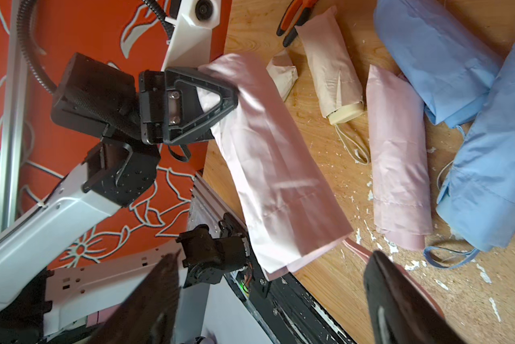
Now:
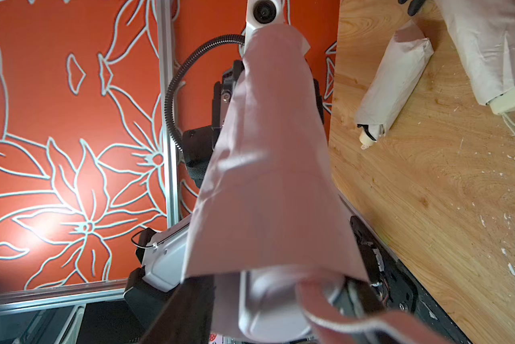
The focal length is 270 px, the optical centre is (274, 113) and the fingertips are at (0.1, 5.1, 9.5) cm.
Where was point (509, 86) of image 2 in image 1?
[339, 106]
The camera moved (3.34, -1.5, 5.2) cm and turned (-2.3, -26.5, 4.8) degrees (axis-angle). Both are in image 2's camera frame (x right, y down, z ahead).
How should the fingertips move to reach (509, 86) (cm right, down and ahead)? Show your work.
Same point in image 1: (339, 106)
Lens distortion: small, but non-square pixels can throw off triangulation
Depth by eye ≈ 24.2 cm
Right of the camera ≈ 21.2 cm
Down from the camera ≈ -2.2 cm
From the fingertips = (right, down, depth) - fingertips = (21.2, -2.2, 24.2) - (0.1, 5.1, 9.5) = (21.1, -7.3, 14.7) cm
Is that point where the fingertips would close? no
